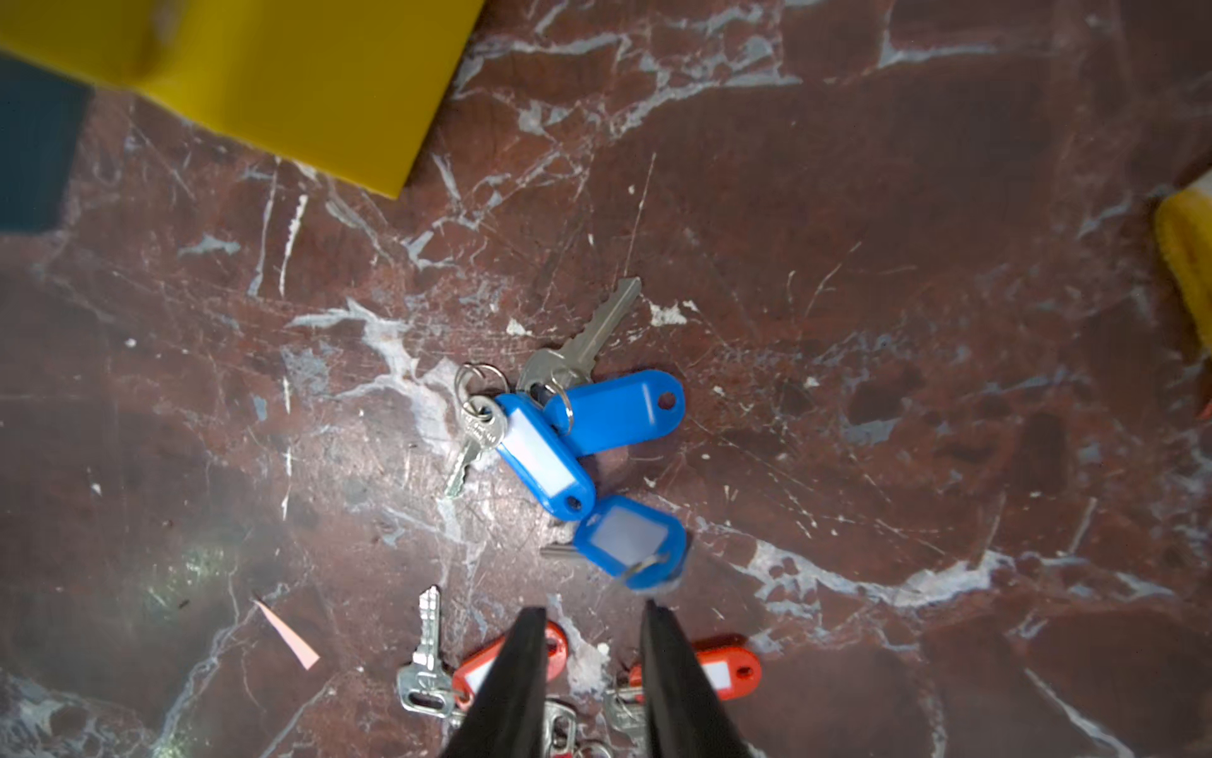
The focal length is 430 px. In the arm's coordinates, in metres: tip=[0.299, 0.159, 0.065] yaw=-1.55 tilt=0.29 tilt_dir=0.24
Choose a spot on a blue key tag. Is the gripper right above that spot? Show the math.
Blue key tag: pixel (532, 448)
Spot straight below the gripper: (605, 514)
Gap right in the image ~ -0.025 m
Gap up in the image ~ 0.021 m
Image right, in the arm's axes = (cos(yaw), sin(yaw)) = (cos(-1.55), sin(-1.55)) = (0.021, -1.000)
Image up, in the arm's axes = (-sin(yaw), cos(yaw)) = (1.000, 0.021)
Move = gap right * image right + gap up * image up = -0.025 * (0.021, -1.000) + 0.021 * (1.000, 0.021) = (0.020, 0.025) m
Target = tip + move = (0.299, 0.159) + (0.020, 0.025) = (0.319, 0.184) m
Distance to move = sqrt(0.020**2 + 0.025**2) = 0.032 m
Lined up (within 0.02 m)? 0.032 >= 0.02, so no
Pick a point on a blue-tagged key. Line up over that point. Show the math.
Blue-tagged key: pixel (629, 409)
Spot straight below the gripper: (605, 514)
Gap right in the image ~ 0.008 m
Gap up in the image ~ 0.033 m
Image right, in the arm's axes = (cos(yaw), sin(yaw)) = (cos(-1.55), sin(-1.55)) = (0.021, -1.000)
Image up, in the arm's axes = (-sin(yaw), cos(yaw)) = (1.000, 0.021)
Move = gap right * image right + gap up * image up = 0.008 * (0.021, -1.000) + 0.033 * (1.000, 0.021) = (0.033, -0.007) m
Target = tip + move = (0.299, 0.159) + (0.033, -0.007) = (0.332, 0.152) m
Distance to move = sqrt(0.033**2 + (-0.007)**2) = 0.034 m
Lined up to begin with (within 0.02 m)? 0.034 >= 0.02, so no
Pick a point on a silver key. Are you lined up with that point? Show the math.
Silver key: pixel (562, 367)
Spot straight below the gripper: (605, 514)
Gap right in the image ~ -0.015 m
Gap up in the image ~ 0.045 m
Image right, in the arm's axes = (cos(yaw), sin(yaw)) = (cos(-1.55), sin(-1.55)) = (0.021, -1.000)
Image up, in the arm's axes = (-sin(yaw), cos(yaw)) = (1.000, 0.021)
Move = gap right * image right + gap up * image up = -0.015 * (0.021, -1.000) + 0.045 * (1.000, 0.021) = (0.045, 0.016) m
Target = tip + move = (0.299, 0.159) + (0.045, 0.016) = (0.344, 0.175) m
Distance to move = sqrt(0.045**2 + 0.016**2) = 0.048 m
Lined up (within 0.02 m)? 0.048 >= 0.02, so no
